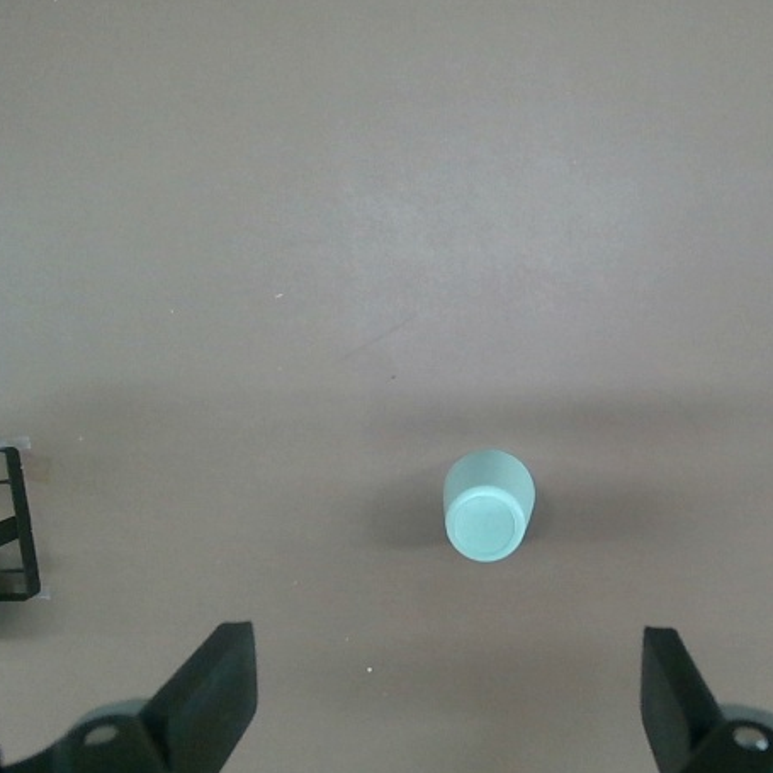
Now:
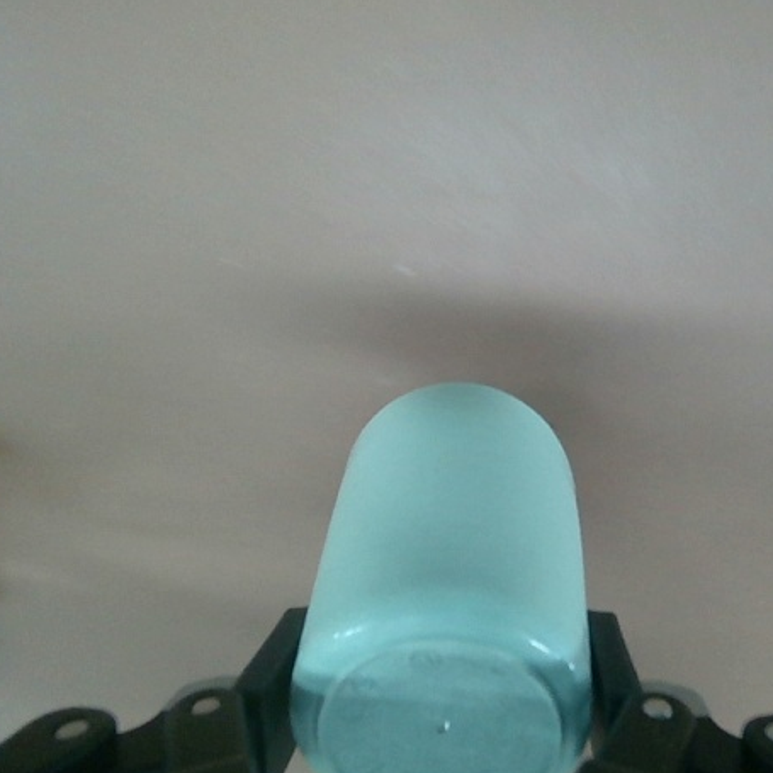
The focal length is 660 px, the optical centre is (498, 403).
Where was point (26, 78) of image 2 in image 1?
[35, 228]
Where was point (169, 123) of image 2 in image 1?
[122, 236]
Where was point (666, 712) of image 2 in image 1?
on the gripper
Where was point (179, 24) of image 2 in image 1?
[119, 179]
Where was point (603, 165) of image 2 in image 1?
[384, 210]
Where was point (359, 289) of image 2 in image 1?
[253, 314]
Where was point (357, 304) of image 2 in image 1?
[254, 324]
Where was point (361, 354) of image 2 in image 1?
[262, 355]
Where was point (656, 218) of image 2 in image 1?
[423, 235]
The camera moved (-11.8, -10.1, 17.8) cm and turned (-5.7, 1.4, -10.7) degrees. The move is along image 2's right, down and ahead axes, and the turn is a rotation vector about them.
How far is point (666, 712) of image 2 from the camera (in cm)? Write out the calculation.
Match in image 1: it moves with the camera, so can't triangulate
Depth ≈ 11.0 cm
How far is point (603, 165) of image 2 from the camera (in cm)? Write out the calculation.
Match in image 1: (384, 210)
Lens distortion: small
Corrected for the turn = (384, 210) rotated by (5.7, -1.4, 10.7) degrees = (409, 115)
Parallax in x = 409 - 603 = -194 px
Pixels from centre = 409 - 498 = -89 px
Depth = (focal length × move right - pixels from centre × move ahead) / parallax = (660 × (-11.8) - (-89) × 17.8) / (-194) = (-7788 - (-1584.2)) / (-194) = -6203.8 / (-194) = 32.0 cm
